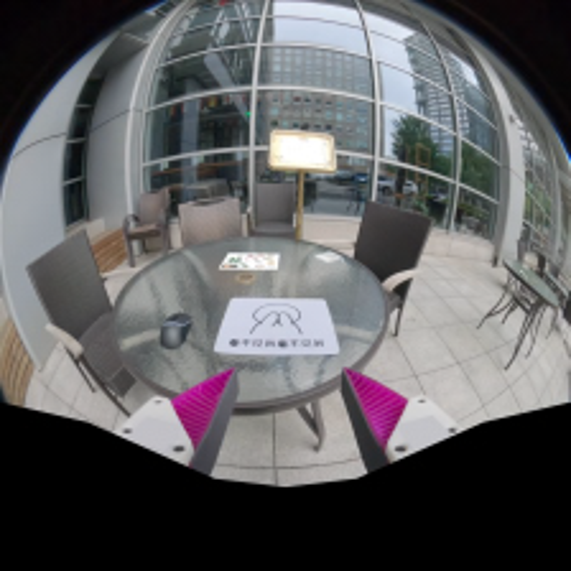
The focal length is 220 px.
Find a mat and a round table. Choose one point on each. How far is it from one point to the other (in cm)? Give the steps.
Mat: pixel (276, 322), depth: about 53.2 cm
Round table: pixel (345, 286), depth: about 69.5 cm
Offset across the image: about 22.8 cm
Depth offset = 69.5 - 53.2 = 16.3 cm
Distance = sqrt(offset across the image^2 + depth offset^2) = sqrt(22.8^2 + 16.3^2) = 28.0 cm
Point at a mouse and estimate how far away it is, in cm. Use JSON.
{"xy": [174, 332], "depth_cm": 44.4}
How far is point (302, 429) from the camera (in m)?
0.951
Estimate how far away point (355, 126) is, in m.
2.459
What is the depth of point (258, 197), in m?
2.685
